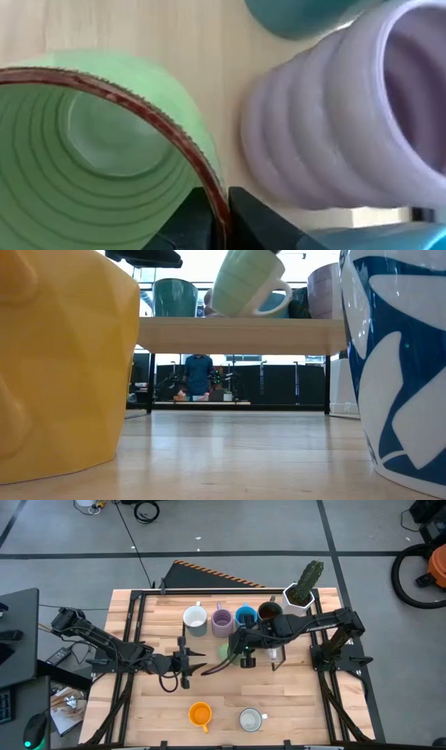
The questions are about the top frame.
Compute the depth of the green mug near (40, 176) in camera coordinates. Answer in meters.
about 0.135 m
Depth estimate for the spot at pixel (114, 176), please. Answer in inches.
about 6.0 in
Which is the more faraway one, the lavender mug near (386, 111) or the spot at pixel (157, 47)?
the spot at pixel (157, 47)
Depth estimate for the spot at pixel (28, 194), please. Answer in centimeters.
about 13.0 cm
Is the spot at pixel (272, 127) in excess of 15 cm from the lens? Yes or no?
yes
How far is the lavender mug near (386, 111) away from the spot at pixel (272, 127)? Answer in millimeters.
about 60 mm
